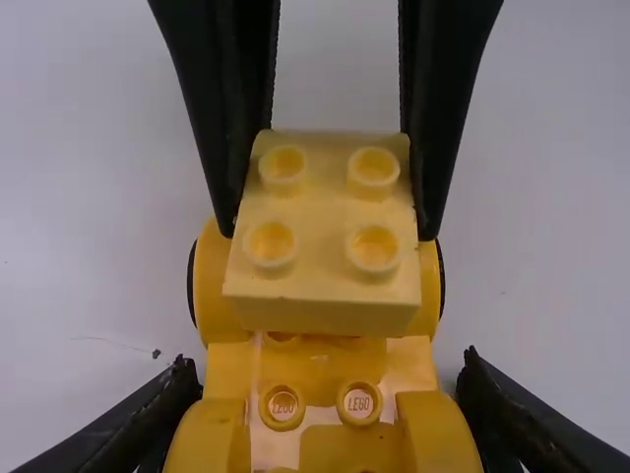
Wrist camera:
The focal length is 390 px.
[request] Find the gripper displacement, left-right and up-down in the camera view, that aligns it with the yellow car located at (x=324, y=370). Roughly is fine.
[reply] 0 cm left, then 1 cm up.
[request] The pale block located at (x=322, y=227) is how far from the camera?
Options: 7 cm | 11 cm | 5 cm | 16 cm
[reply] 7 cm
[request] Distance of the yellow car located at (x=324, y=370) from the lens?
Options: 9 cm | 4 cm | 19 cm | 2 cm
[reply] 9 cm
